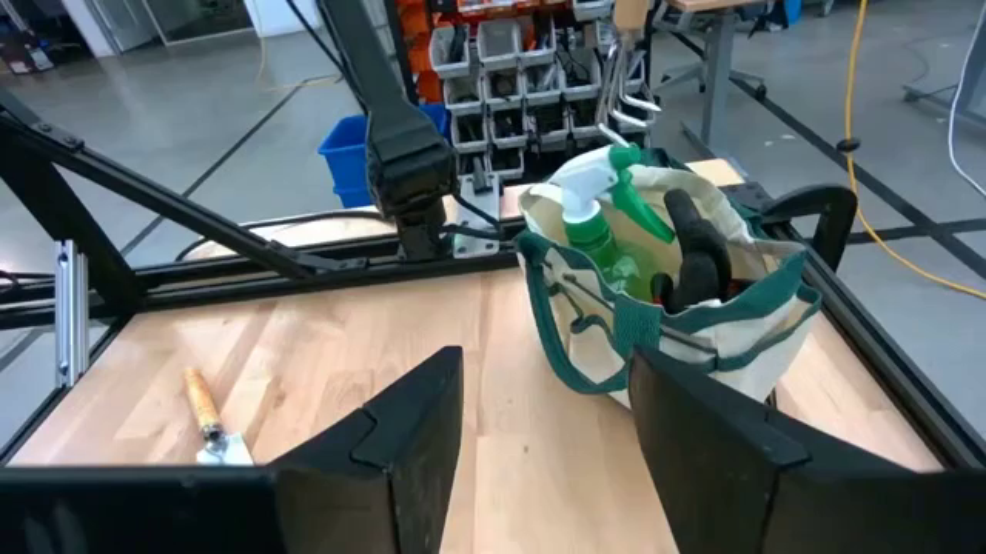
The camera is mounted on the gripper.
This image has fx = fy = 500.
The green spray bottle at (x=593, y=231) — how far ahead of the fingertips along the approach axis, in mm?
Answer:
247
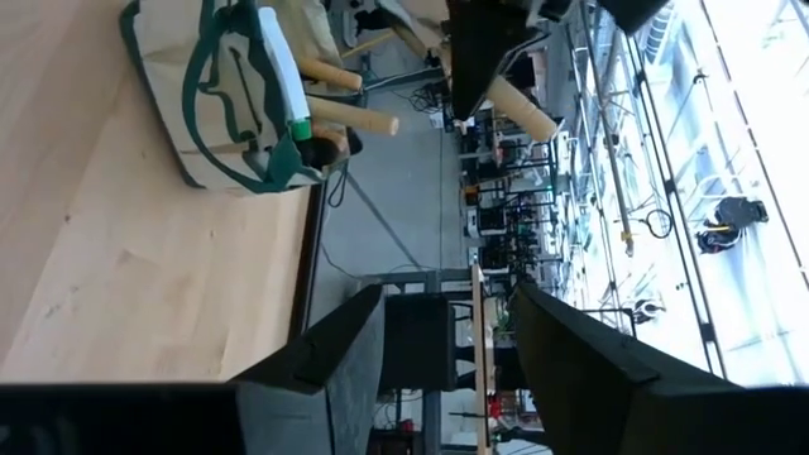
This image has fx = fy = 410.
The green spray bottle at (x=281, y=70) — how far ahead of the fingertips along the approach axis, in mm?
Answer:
225
